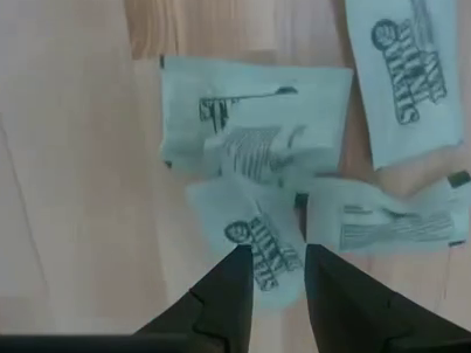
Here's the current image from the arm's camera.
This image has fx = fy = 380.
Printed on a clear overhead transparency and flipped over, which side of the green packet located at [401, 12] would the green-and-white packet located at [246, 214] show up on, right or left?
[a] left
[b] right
[b]
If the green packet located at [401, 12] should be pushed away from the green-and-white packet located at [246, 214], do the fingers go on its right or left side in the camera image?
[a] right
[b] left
[b]
